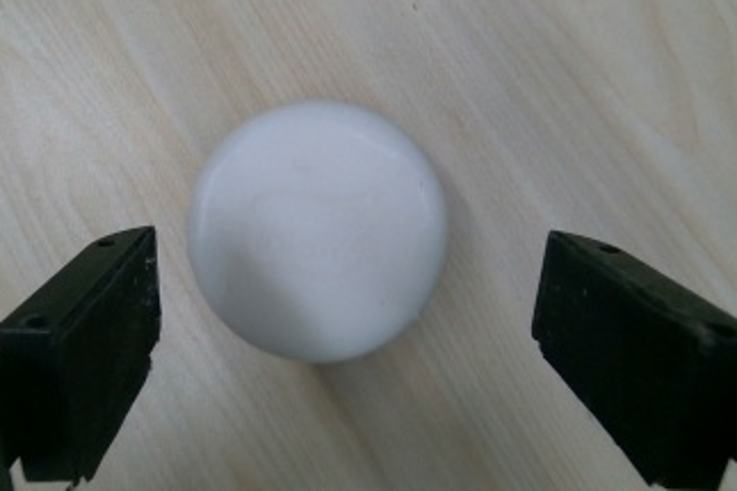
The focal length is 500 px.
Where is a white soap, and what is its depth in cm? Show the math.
Location: (318, 215)
Edge pixels: (277, 352), (359, 107)
Size in the image = sqrt((359 - 277)^2 + (352 - 107)^2) = 258 px
Physical size ≈ 6.2 cm
Depth = focal length * physical size / size in the image = 500 * 6.2 / 258 = 12.0 cm
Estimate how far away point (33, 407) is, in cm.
6.4
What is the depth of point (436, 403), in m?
0.15
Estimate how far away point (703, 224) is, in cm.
15.1
